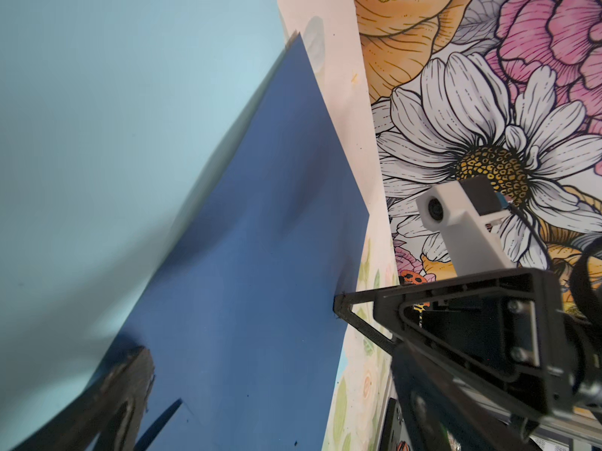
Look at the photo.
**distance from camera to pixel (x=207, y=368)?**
Approx. 4.7 inches.

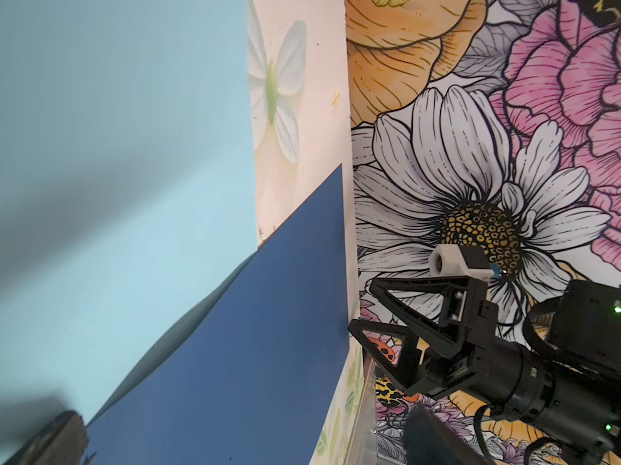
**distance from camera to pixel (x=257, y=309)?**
Approx. 7.3 inches.

